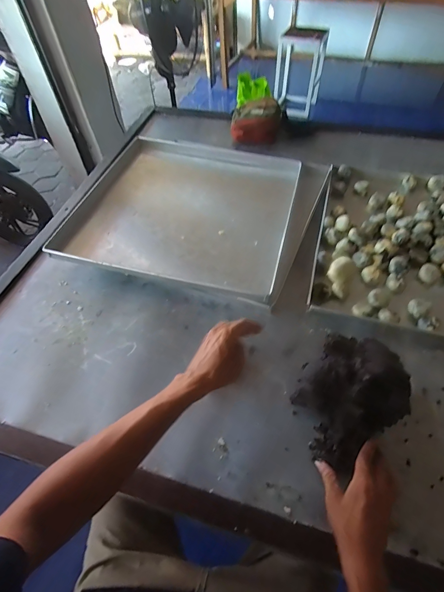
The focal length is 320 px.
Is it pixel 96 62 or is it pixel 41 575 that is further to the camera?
pixel 96 62

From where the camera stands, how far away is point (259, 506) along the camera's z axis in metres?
0.456

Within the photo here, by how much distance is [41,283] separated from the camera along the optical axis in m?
0.719

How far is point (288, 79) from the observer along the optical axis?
2431 millimetres

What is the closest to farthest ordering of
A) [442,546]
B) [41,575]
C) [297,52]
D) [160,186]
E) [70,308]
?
[442,546]
[41,575]
[70,308]
[160,186]
[297,52]

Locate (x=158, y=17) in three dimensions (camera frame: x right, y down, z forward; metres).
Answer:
(-0.242, -1.059, 1.221)

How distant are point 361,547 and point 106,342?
50.2cm

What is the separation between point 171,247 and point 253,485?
1.615 feet

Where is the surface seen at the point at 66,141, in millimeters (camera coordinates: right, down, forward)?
(-774, -772, 1603)

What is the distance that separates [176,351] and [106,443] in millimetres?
250

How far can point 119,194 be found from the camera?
0.846 meters

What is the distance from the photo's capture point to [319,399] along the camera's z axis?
495 mm

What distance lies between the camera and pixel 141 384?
0.585 meters

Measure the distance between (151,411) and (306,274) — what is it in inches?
16.79

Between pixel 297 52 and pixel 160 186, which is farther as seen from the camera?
pixel 297 52

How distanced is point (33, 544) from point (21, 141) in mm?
2703

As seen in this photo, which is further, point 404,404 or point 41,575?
point 41,575

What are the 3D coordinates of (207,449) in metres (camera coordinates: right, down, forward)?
(-0.022, 0.241, 0.505)

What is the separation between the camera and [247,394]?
55.8cm

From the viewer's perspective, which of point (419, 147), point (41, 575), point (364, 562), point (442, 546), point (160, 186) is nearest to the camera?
point (364, 562)

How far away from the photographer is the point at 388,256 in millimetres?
680

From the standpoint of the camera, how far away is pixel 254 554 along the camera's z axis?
56.1 cm

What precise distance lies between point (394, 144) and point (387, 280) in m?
0.601
